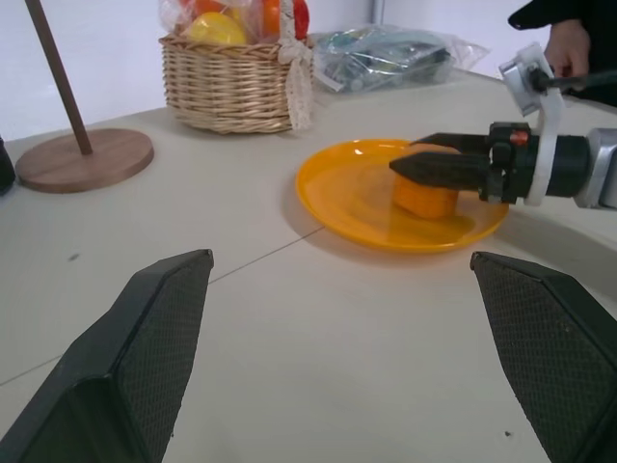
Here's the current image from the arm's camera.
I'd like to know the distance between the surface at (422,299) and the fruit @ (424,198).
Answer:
4 inches
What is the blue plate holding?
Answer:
The plate is orange, not blue, and it holds an orange round object.
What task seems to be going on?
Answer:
A robot arm placing or picking up an orange object on a plate.
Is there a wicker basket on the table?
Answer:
Yes, a wicker basket is at the back of the table.
